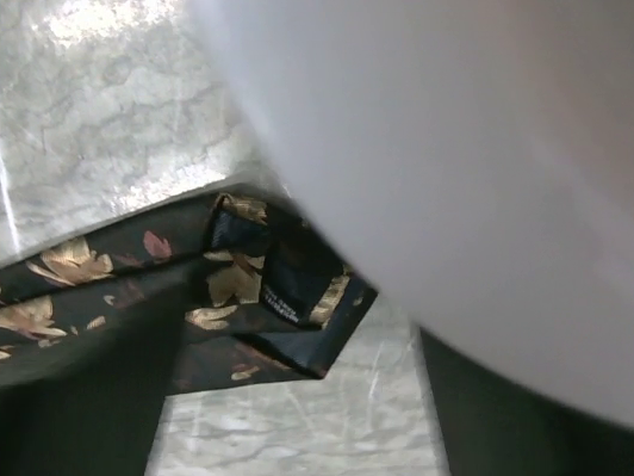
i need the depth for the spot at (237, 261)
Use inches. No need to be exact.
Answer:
6 inches
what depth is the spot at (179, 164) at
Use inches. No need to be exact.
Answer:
6 inches
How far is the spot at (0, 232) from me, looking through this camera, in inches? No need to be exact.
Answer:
7 inches
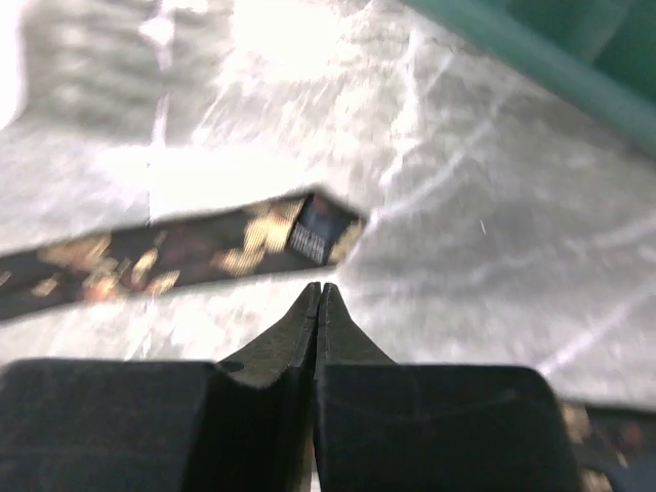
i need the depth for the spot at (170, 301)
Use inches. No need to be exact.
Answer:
8 inches
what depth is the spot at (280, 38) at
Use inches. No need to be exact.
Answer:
5 inches
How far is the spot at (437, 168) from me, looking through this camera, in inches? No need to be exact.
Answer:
6 inches
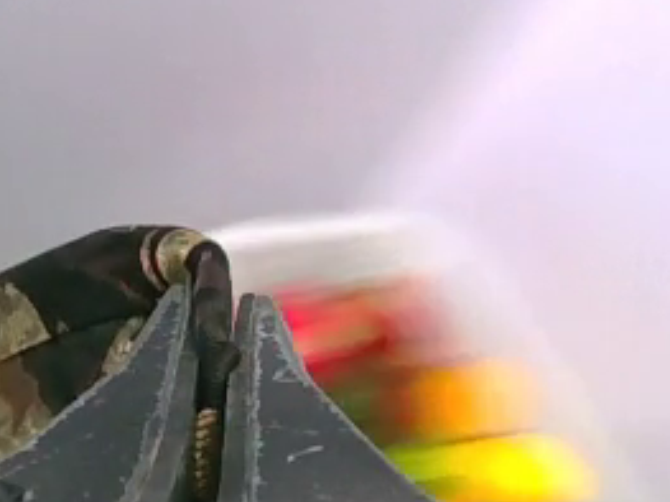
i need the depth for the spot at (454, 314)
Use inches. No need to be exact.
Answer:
33 inches
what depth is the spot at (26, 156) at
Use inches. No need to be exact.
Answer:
22 inches
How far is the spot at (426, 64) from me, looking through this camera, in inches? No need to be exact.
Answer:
31 inches
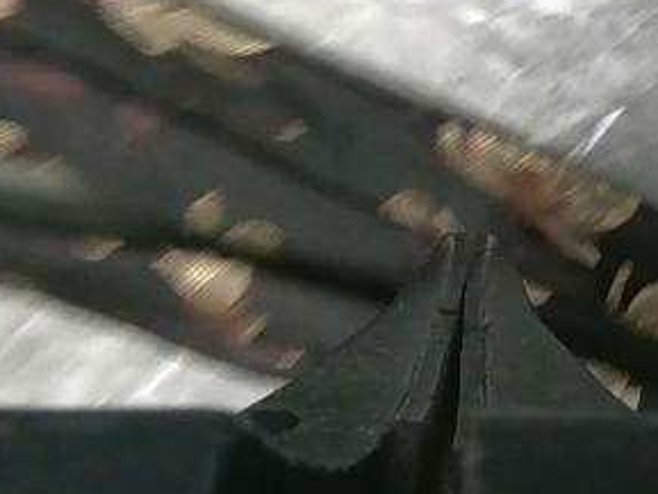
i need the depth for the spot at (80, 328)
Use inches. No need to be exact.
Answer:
8 inches
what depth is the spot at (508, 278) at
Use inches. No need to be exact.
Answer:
5 inches
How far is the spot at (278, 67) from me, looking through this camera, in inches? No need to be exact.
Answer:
6 inches
